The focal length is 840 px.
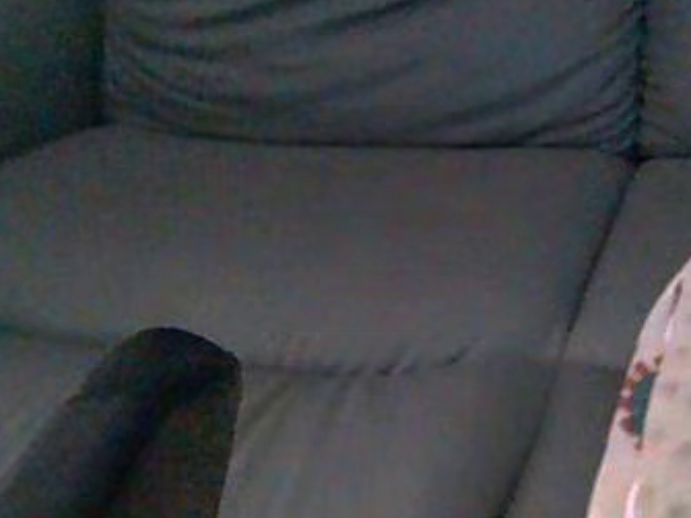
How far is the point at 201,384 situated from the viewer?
91 millimetres

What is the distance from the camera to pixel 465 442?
15.30 inches

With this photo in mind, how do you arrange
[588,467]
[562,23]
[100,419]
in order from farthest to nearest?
[562,23], [588,467], [100,419]

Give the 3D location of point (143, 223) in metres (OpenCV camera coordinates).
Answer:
(-0.148, -0.025, 0.659)

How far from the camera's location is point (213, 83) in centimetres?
79.0

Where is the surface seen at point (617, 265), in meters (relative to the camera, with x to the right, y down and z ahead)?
(0.173, 0.004, 0.521)

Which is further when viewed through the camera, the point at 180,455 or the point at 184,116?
the point at 184,116

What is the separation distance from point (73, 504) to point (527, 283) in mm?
468

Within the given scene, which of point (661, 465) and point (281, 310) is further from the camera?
point (281, 310)

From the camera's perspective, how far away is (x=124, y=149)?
0.807 metres

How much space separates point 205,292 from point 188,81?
306 millimetres

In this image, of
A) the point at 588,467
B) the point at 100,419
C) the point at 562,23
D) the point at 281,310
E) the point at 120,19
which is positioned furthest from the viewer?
the point at 120,19

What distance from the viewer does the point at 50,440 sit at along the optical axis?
7.8 cm

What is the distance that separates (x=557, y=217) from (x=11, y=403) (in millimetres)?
363

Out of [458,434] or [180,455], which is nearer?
[180,455]

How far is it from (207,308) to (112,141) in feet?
1.102

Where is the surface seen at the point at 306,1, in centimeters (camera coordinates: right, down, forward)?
(-3.0, -21.3, 73.4)

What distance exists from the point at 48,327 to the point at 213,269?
11.0 centimetres

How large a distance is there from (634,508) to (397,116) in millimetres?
506

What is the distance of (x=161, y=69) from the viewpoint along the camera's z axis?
32.28 inches

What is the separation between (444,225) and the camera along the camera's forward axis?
0.593 meters

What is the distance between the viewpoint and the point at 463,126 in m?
0.709

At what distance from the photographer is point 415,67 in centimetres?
71.4
